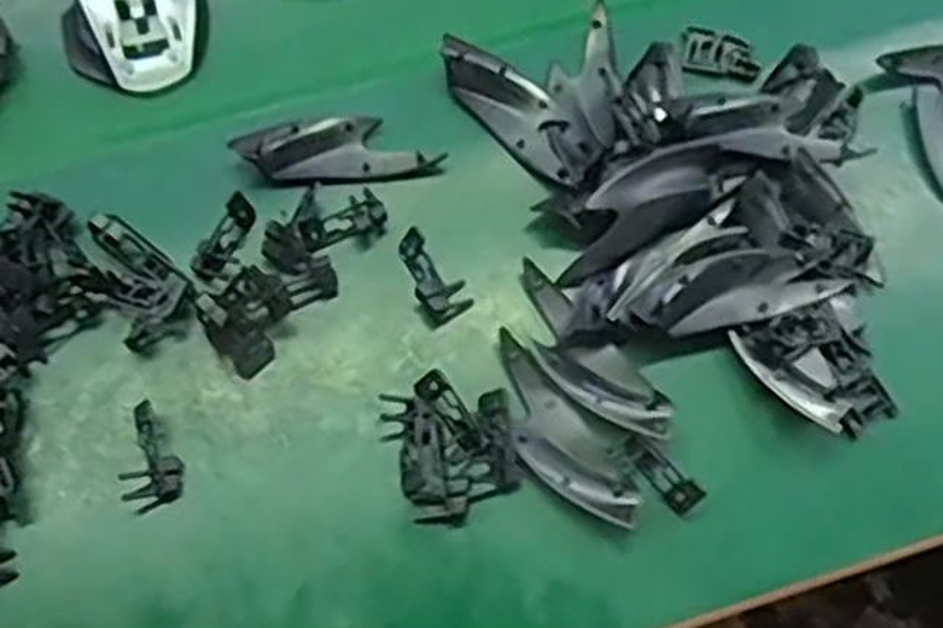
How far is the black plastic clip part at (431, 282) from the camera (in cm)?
48.9
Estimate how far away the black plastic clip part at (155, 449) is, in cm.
46.2
